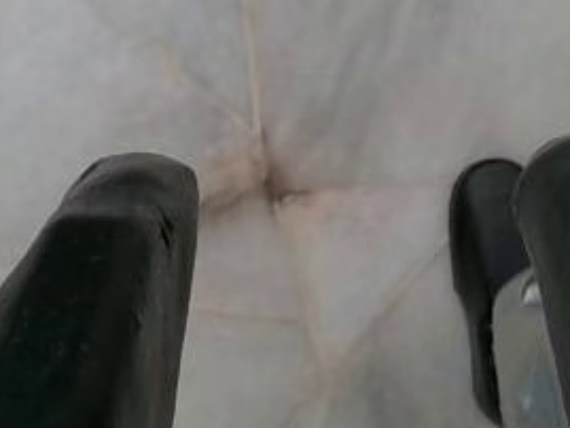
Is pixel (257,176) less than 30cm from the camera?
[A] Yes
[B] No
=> B
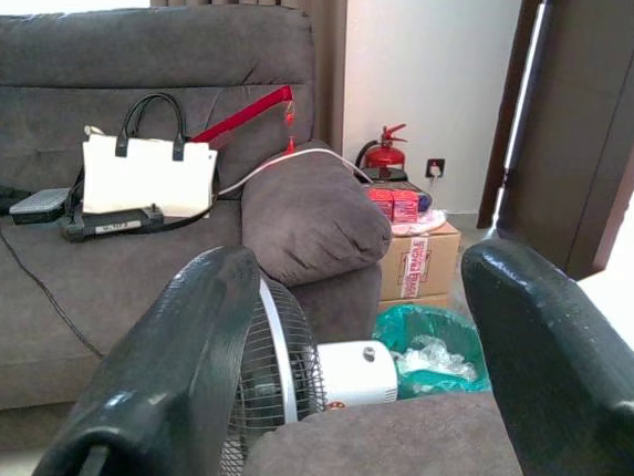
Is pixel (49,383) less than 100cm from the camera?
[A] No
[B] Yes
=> B
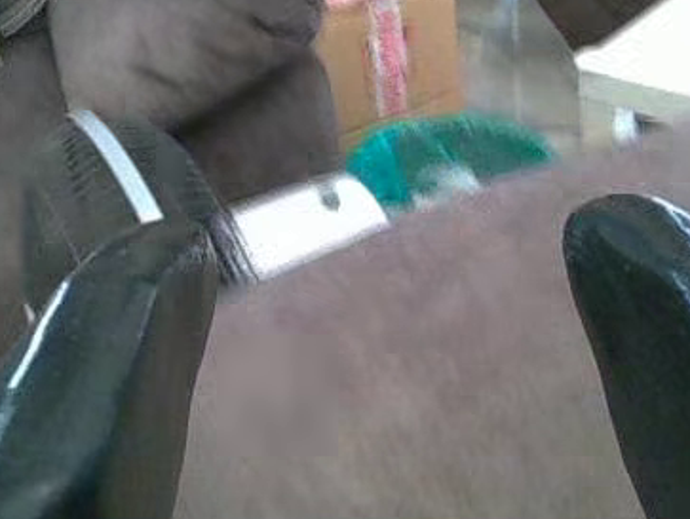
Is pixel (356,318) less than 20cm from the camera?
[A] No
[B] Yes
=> A
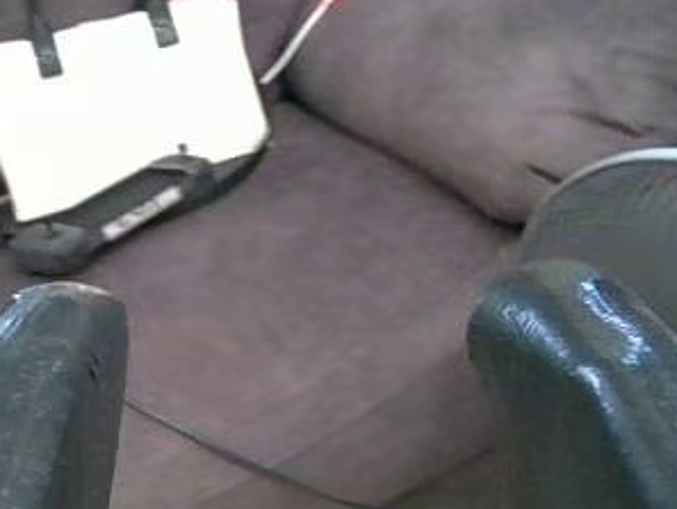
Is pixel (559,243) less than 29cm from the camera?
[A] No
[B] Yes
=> A
